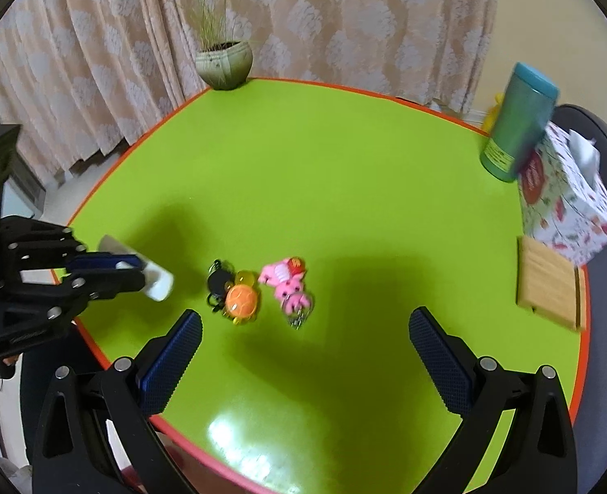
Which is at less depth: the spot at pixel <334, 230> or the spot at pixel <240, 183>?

The spot at pixel <334, 230>.

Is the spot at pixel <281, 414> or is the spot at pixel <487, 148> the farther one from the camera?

The spot at pixel <487, 148>.

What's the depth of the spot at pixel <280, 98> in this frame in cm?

36cm.

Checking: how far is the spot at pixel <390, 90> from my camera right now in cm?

92cm.

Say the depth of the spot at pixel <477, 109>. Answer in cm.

98cm.

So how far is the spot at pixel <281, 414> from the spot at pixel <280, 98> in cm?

42cm.

